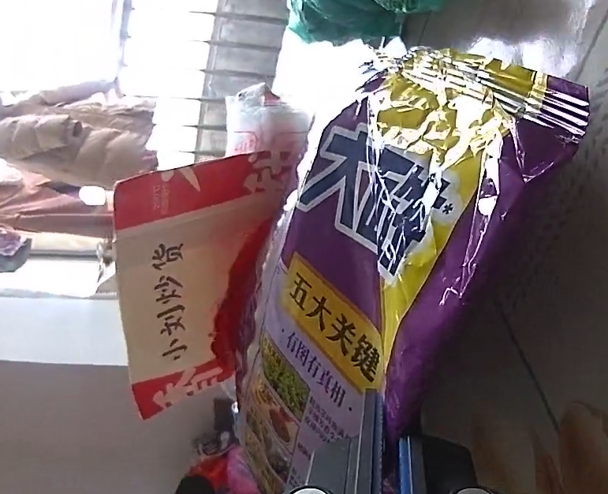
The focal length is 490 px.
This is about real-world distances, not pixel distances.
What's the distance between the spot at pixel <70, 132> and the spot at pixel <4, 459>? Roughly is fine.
about 4 feet
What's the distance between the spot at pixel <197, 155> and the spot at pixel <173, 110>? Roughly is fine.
about 1 foot
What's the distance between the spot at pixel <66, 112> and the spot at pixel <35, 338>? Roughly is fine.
about 3 feet
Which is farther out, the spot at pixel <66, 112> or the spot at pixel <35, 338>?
the spot at pixel <66, 112>
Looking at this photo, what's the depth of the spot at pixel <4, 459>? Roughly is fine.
about 5 feet
